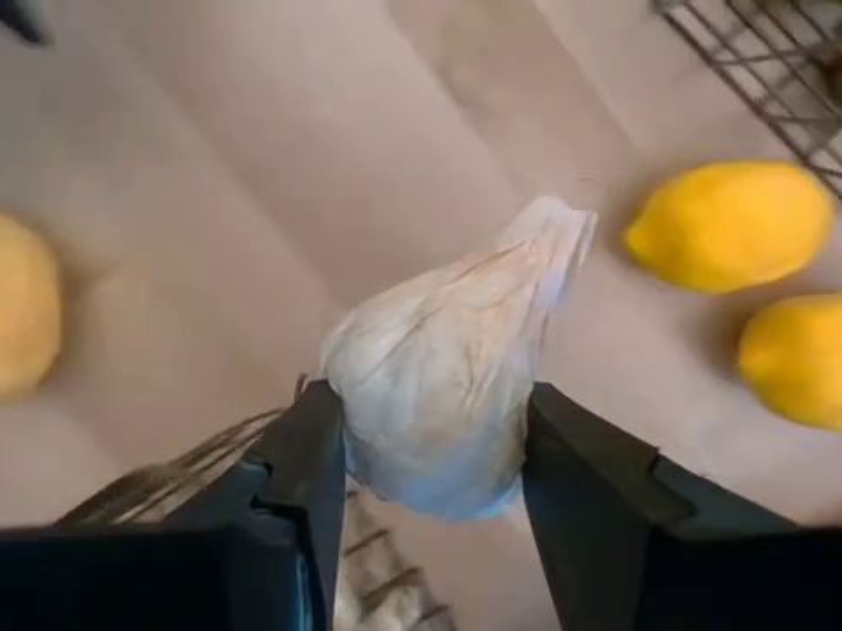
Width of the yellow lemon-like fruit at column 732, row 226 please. Approx. 1.7 inches.
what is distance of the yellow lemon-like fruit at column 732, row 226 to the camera Approx. 7.4 inches.
